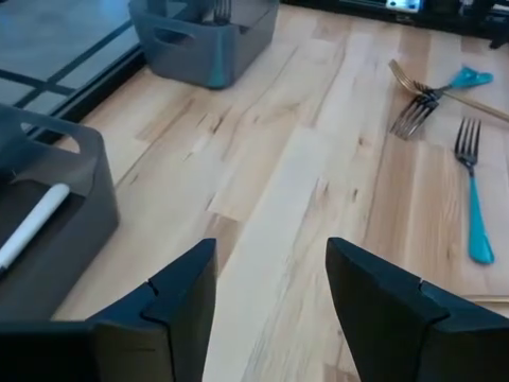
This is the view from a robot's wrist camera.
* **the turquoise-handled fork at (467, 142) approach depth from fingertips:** 27.0 cm.
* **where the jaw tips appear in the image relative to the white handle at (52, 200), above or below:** Below.
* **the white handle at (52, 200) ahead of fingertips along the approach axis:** 17.8 cm.
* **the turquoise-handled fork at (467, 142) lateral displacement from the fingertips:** Right: 23.3 cm.
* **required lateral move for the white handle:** Left.
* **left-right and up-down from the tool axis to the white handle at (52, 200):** Left: 17.3 cm, down: 5.0 cm.
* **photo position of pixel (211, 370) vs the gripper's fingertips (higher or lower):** Lower.
